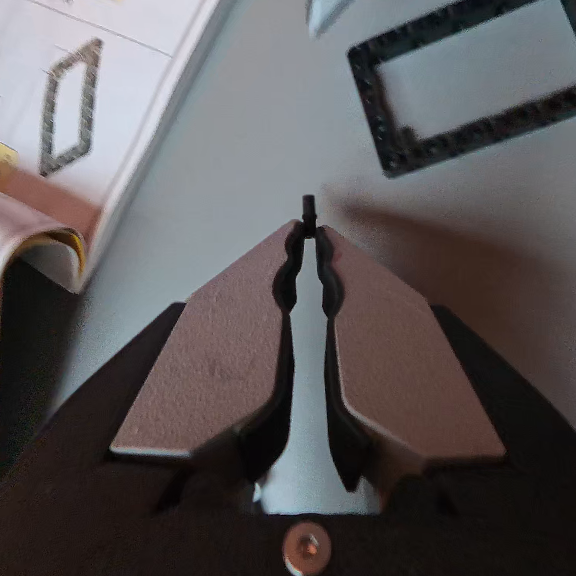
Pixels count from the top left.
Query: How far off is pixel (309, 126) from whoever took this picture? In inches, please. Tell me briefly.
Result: Roughly 6.6 inches from the viewpoint.
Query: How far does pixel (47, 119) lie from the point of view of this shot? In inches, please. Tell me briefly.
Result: 8.1 inches, roughly.
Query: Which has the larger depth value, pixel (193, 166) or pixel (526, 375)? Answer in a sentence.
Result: It's pixel (193, 166).
